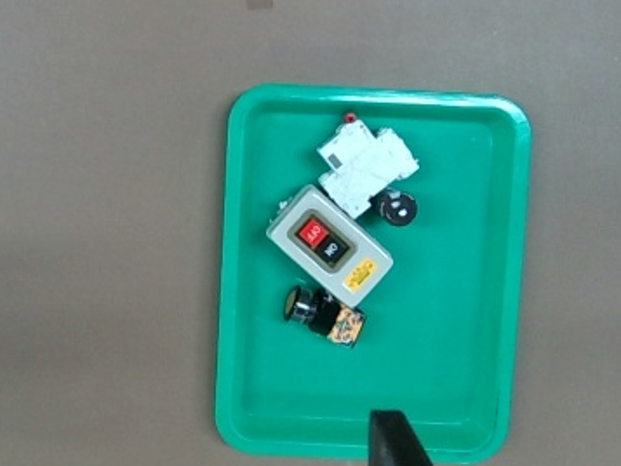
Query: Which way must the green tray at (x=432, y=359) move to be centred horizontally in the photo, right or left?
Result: Left.
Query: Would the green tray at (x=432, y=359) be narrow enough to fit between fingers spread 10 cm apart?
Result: Nope.
